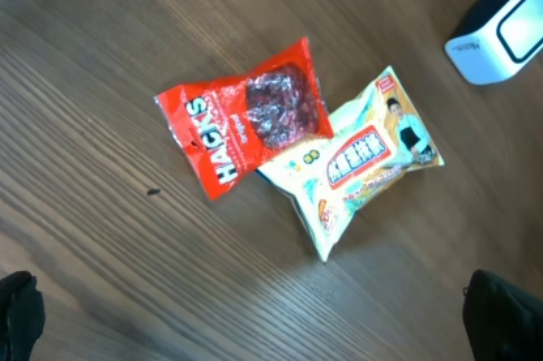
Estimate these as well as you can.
Is it a move to the right to line the TCP up with the yellow wipes pack? yep
How far must the end effector move forward until its tips are level with the yellow wipes pack in inches? Digits only. 13.3
Is the arm lined up on the red foil packet, give or take 1.6 inches? nope
find the forward offset of the red foil packet from the fingertips along the tool axis
In inches, please. Digits only. 12.1
